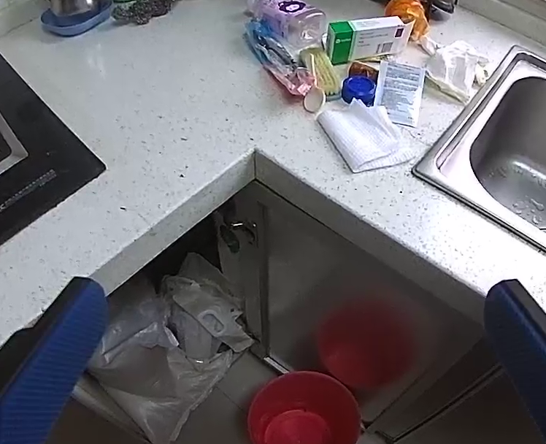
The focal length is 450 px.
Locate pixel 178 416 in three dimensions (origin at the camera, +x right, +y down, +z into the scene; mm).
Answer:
(-202, 423, 882)

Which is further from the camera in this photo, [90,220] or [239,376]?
[239,376]

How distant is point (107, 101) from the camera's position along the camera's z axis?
52.5 cm

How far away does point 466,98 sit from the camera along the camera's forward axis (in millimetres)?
528

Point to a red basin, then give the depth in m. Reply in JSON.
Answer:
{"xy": [304, 422], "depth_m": 0.980}

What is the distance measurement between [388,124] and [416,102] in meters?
0.059

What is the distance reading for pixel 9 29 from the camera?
25.13 inches

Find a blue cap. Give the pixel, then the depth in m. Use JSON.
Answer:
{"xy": [360, 90], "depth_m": 0.521}

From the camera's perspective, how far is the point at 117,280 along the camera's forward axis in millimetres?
417

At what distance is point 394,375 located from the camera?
65.8cm

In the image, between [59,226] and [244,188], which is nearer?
[59,226]

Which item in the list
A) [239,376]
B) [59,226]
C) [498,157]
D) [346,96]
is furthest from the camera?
[239,376]

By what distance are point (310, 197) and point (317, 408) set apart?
0.692 metres

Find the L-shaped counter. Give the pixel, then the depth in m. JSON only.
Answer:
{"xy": [168, 126], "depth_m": 0.498}

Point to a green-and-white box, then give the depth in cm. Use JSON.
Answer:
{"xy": [369, 39], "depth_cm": 55.2}

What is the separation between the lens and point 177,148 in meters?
0.479

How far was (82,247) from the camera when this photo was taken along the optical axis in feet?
1.304

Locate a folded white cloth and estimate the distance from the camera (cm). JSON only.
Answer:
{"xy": [366, 141], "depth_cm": 47.8}

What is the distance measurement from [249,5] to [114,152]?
13.10 inches

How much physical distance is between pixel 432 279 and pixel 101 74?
0.490 metres

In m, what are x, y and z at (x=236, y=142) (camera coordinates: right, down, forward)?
(-0.041, -0.088, 0.486)

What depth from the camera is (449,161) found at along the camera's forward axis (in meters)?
0.472

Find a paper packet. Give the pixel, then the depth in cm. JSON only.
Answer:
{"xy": [402, 93], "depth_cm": 52.4}
